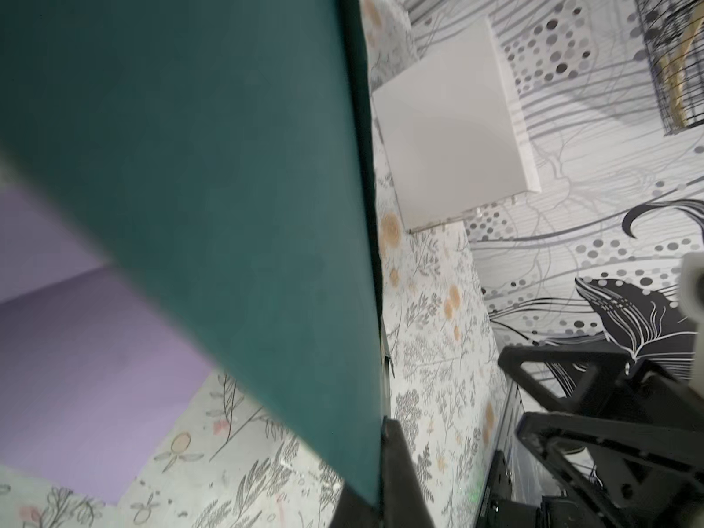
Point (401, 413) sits 31.0 centimeters from the camera.
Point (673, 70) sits 40.3 centimeters from the camera.
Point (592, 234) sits 51.2 centimeters from the camera.
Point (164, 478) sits 15.2 centimeters from the camera.
